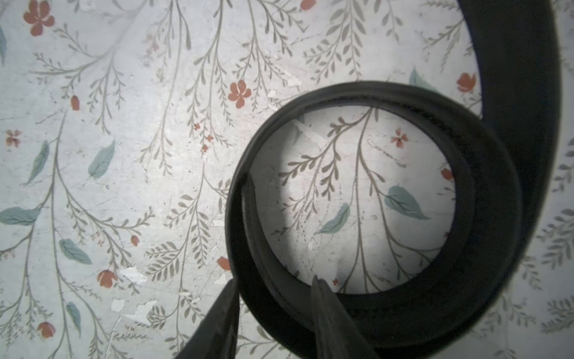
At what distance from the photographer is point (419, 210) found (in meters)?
0.133

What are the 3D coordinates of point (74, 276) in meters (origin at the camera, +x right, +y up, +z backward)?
(-0.138, -0.064, -0.136)

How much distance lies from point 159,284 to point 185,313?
0.086 feet

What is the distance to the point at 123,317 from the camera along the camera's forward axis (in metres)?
0.139

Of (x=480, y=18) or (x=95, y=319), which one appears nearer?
(x=480, y=18)

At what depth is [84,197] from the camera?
5.13 inches

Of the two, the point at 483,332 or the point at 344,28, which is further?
the point at 483,332

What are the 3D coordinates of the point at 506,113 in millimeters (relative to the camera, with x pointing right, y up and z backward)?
(134, 34, -117)

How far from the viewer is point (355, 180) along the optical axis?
0.131 metres

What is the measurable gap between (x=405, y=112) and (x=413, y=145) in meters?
0.021

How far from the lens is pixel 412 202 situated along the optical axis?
0.435ft

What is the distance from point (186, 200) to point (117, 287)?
0.075 metres

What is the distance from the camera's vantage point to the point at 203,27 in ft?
0.396

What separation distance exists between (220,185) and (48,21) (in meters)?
0.136

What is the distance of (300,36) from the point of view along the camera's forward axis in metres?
0.122

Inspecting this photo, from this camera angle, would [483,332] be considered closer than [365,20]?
No

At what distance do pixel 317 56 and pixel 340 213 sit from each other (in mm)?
93

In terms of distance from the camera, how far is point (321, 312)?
0.237 feet

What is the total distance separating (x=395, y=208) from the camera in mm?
133

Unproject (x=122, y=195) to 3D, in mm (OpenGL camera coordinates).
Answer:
(-101, -12, -130)

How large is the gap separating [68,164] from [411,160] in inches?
8.66
